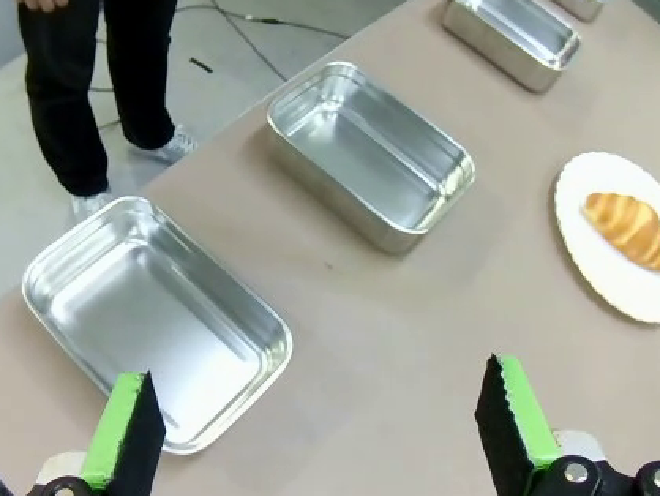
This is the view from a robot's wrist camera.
> Estimate the camera's range to the spot at (18, 223). Report lengths in mm.
It's 1396 millimeters away.
> hey which is further back, the spot at (98, 387) or the spot at (343, 338)
Farther: the spot at (343, 338)
> The spot at (471, 398) closer than 900 millimeters to the lens? Answer yes or no.
Yes
> Need depth of the spot at (253, 319) from the camera. Report lengths in mm.
Somewhere near 429 millimeters.
> Depth of the spot at (56, 184) from the viewer? Report lengths in mm.
Roughly 1479 millimeters.
> What distance separates the spot at (428, 274) from the camera? Report lengths in mm.
Maybe 532 millimeters.
